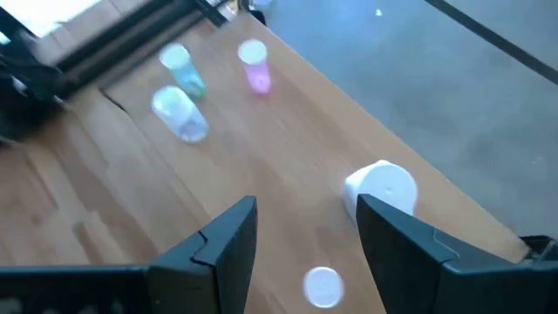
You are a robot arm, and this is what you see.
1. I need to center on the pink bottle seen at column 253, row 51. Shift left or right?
left
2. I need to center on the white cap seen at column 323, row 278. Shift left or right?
right
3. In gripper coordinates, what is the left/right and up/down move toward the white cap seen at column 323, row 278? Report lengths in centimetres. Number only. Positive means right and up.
1.7, -9.3
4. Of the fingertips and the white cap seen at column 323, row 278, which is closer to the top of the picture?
The fingertips.
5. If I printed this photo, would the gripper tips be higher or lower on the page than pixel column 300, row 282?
Higher.
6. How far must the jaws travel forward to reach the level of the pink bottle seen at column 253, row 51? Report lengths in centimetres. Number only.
19.1
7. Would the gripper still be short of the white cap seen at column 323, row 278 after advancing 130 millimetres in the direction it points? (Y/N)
N.
